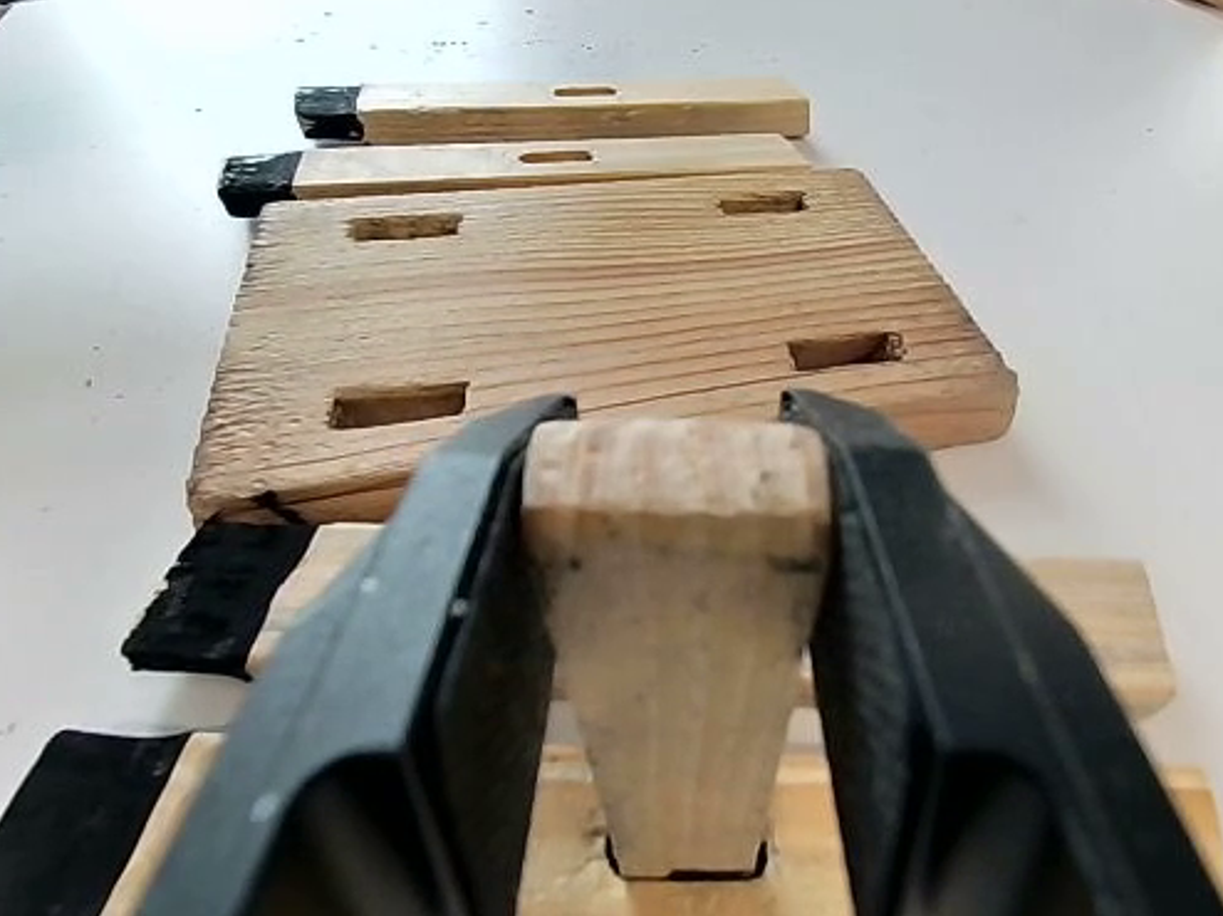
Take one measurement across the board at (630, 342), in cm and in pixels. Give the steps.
Actual size ≈ 21.6 cm
Edges: (220, 369), (971, 320)
Size in the image = √((971 − 220)² + (369 − 320)²) = 753 px
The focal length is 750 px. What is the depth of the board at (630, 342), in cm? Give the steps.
Distance = focal length × actual size ÷ size in the image = 750 × 21.6 ÷ 753 = 21.5 cm
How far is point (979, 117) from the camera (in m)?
0.39
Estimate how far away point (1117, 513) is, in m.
0.21
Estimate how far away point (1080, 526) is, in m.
0.21
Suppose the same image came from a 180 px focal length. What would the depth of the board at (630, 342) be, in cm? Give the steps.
Distance = focal length × actual size ÷ size in the image = 180 × 21.6 ÷ 753 = 5.2 cm
